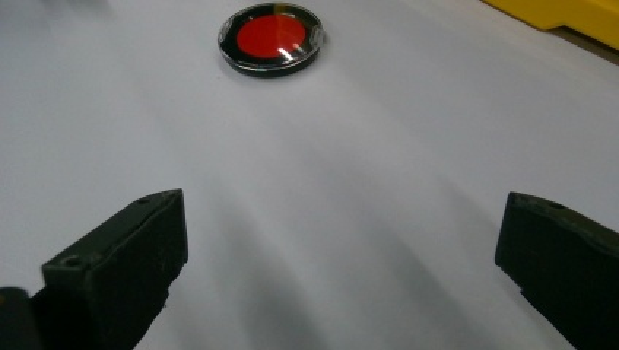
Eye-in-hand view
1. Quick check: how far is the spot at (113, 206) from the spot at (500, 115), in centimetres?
18.6
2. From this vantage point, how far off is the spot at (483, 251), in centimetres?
12.1
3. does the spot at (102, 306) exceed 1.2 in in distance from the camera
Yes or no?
yes
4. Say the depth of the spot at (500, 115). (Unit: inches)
6.1
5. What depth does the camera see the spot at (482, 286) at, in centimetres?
11.4
